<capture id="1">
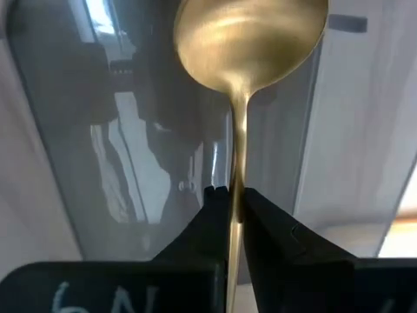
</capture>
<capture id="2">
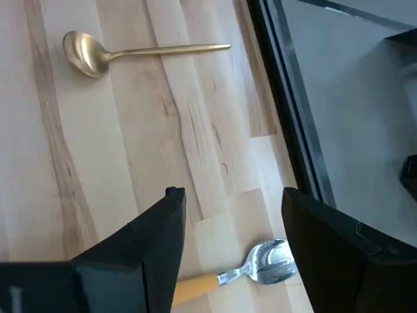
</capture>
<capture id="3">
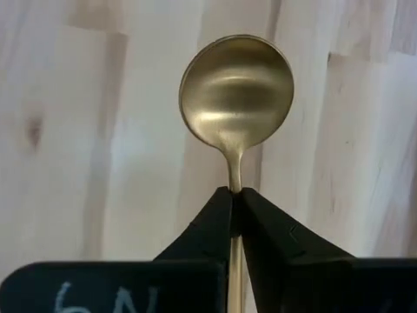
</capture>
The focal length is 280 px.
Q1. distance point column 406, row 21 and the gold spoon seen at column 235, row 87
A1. 17.9 cm.

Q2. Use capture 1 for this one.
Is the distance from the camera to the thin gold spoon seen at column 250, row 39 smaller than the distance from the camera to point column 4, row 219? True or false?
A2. True.

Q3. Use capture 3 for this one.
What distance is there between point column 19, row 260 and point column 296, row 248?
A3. 18.7 cm.

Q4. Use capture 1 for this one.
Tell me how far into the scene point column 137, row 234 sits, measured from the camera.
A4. 15.4 cm.

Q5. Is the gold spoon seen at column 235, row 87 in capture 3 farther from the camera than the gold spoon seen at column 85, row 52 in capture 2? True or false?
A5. False.

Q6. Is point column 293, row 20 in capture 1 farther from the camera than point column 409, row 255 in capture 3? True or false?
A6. False.

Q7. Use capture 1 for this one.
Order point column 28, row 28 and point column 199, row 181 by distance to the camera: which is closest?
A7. Point column 28, row 28.

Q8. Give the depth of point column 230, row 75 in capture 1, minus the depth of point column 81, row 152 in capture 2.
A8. -12.4 cm.

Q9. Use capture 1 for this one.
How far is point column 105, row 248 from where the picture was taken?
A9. 15.6 cm.

